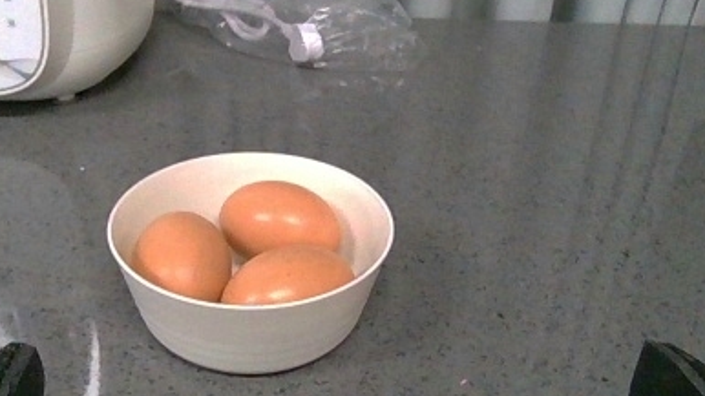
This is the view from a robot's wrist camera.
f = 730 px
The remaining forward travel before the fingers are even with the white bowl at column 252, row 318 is 5 in.
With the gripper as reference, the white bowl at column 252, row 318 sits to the left.
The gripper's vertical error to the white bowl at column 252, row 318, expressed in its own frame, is 4 in down.
